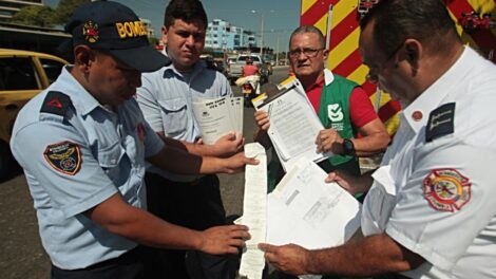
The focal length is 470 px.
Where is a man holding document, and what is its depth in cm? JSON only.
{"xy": [328, 108], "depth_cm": 197.8}
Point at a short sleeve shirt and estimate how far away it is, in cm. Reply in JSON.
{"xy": [80, 168], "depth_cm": 128.7}
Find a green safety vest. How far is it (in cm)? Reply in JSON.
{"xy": [328, 119], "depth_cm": 197.7}
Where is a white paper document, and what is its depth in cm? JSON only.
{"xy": [310, 209], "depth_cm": 156.7}
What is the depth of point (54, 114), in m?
1.28
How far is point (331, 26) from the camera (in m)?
2.62
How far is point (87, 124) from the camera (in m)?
1.35
